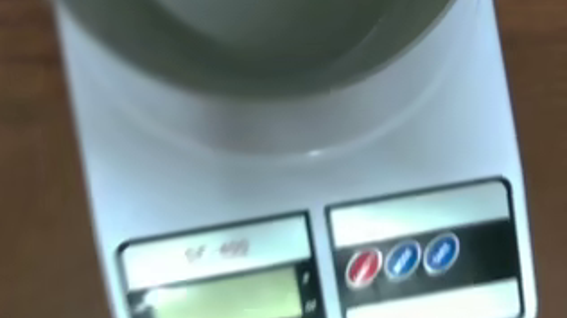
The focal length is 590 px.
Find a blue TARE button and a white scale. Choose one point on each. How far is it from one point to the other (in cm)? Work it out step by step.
Blue TARE button: pixel (444, 247), depth: about 21.1 cm
White scale: pixel (313, 223), depth: about 20.6 cm
Offset across the image: about 4.8 cm
Depth offset = 21.1 - 20.6 = 0.5 cm
Straight-line distance = sqrt(offset across the image^2 + depth offset^2) = sqrt(4.8^2 + 0.5^2) = 4.8 cm
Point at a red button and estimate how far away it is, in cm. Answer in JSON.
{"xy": [363, 266], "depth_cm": 20.9}
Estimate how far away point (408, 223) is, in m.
0.21
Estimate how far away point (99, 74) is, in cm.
19.6
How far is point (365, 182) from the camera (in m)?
0.21
